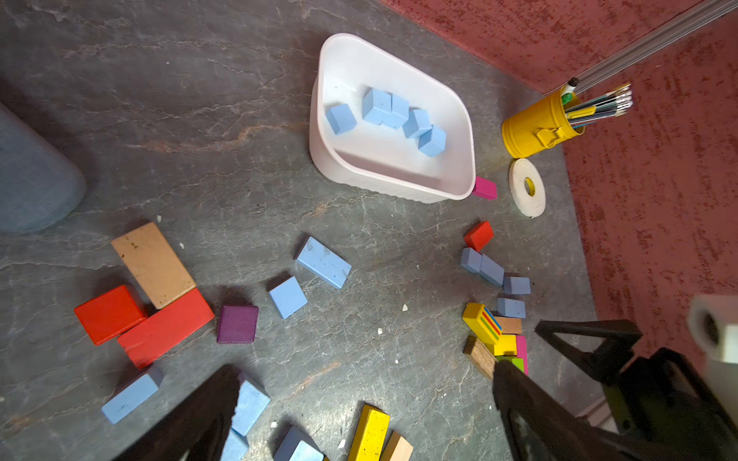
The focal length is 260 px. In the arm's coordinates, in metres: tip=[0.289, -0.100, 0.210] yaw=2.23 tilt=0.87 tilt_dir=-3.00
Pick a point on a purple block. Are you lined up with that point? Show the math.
Purple block: at (236, 329)
Where the gripper would land if lowered straight down: (265, 328)
Offset right in the picture ≈ -0.030 m
Offset up in the picture ≈ 0.003 m
Picture right, in the arm's axes = (cos(yaw), sin(yaw)) = (cos(2.23), sin(2.23)) = (-0.612, 0.790)
Picture up, in the arm's axes = (-sin(yaw), cos(yaw)) = (-0.790, -0.612)
Move = offset right · picture right + offset up · picture up = -0.030 · (-0.612, 0.790) + 0.003 · (-0.790, -0.612) = (0.016, -0.026) m
Goal = tip + move = (0.289, -0.100) + (0.016, -0.026) = (0.305, -0.126) m
Distance to move = √(0.016² + (-0.026)²) = 0.031 m
Lined up (within 0.02 m)? 0.031 ≥ 0.02, so no
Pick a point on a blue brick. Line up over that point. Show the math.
Blue brick: at (139, 389)
Where the gripper would land if lowered straight down: (265, 328)
Offset right in the picture ≈ -0.089 m
Offset up in the picture ≈ -0.033 m
Picture right, in the arm's axes = (cos(yaw), sin(yaw)) = (cos(2.23), sin(2.23)) = (-0.612, 0.790)
Picture up, in the arm's axes = (-sin(yaw), cos(yaw)) = (-0.790, -0.612)
Move = offset right · picture right + offset up · picture up = -0.089 · (-0.612, 0.790) + (-0.033) · (-0.790, -0.612) = (0.081, -0.050) m
Goal = tip + move = (0.289, -0.100) + (0.081, -0.050) = (0.370, -0.150) m
Distance to move = √(0.081² + (-0.050)²) = 0.095 m
Lined up before the move (within 0.02 m)? 0.095 ≥ 0.02, so no
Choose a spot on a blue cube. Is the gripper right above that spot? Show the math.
Blue cube: at (342, 120)
Where the gripper would land if lowered straight down: (265, 328)
Offset right in the picture ≈ 0.067 m
Offset up in the picture ≈ 0.235 m
Picture right, in the arm's axes = (cos(yaw), sin(yaw)) = (cos(2.23), sin(2.23)) = (-0.612, 0.790)
Picture up, in the arm's axes = (-sin(yaw), cos(yaw)) = (-0.790, -0.612)
Move = offset right · picture right + offset up · picture up = 0.067 · (-0.612, 0.790) + 0.235 · (-0.790, -0.612) = (-0.227, -0.091) m
Goal = tip + move = (0.289, -0.100) + (-0.227, -0.091) = (0.062, -0.191) m
Distance to move = √((-0.227)² + (-0.091)²) = 0.245 m
Lined up (within 0.02 m)? 0.245 ≥ 0.02, so no
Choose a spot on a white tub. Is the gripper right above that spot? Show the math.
White tub: at (370, 157)
Where the gripper would land if lowered straight down: (265, 328)
Offset right in the picture ≈ 0.120 m
Offset up in the picture ≈ 0.208 m
Picture right, in the arm's axes = (cos(yaw), sin(yaw)) = (cos(2.23), sin(2.23)) = (-0.612, 0.790)
Picture up, in the arm's axes = (-sin(yaw), cos(yaw)) = (-0.790, -0.612)
Move = offset right · picture right + offset up · picture up = 0.120 · (-0.612, 0.790) + 0.208 · (-0.790, -0.612) = (-0.238, -0.032) m
Goal = tip + move = (0.289, -0.100) + (-0.238, -0.032) = (0.051, -0.132) m
Distance to move = √((-0.238)² + (-0.032)²) = 0.240 m
Lined up (within 0.02 m)? 0.240 ≥ 0.02, so no
